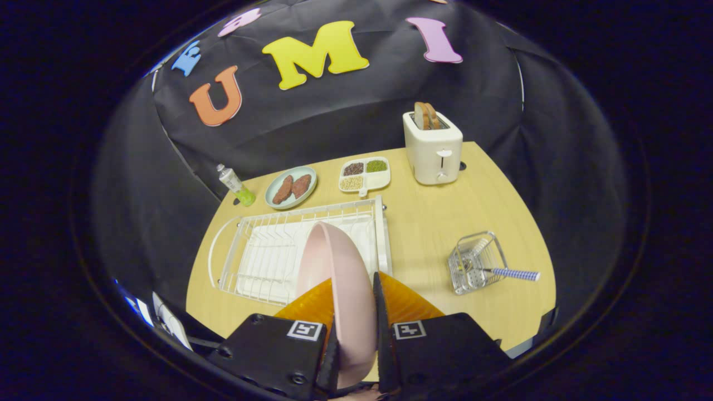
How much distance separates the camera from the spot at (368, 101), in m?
About 0.554 meters.
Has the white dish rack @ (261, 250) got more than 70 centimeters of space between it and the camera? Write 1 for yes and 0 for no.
0
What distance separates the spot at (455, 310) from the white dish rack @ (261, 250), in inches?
My estimate is 19.6 inches.
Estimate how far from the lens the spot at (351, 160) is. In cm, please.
Depth: 65.7 centimeters.
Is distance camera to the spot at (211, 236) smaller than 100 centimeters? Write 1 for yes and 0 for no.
1
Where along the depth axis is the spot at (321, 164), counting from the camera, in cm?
It's roughly 68.3 centimeters from the lens.
